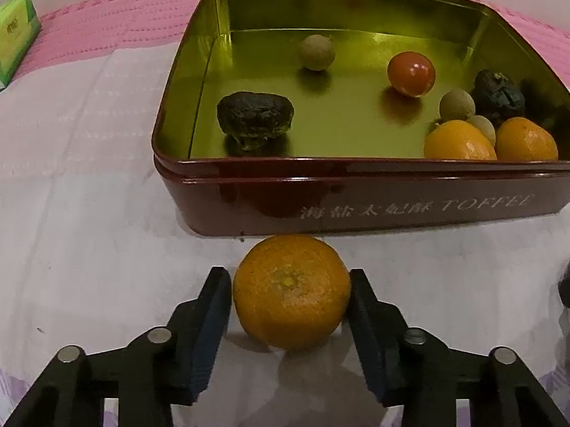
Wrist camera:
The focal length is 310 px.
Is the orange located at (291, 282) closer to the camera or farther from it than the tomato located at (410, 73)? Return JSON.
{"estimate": "closer"}

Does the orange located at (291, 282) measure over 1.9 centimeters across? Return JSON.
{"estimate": true}

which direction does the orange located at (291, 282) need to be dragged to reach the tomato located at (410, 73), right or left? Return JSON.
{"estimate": "right"}

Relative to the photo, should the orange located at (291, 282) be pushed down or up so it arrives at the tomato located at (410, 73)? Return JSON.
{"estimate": "up"}

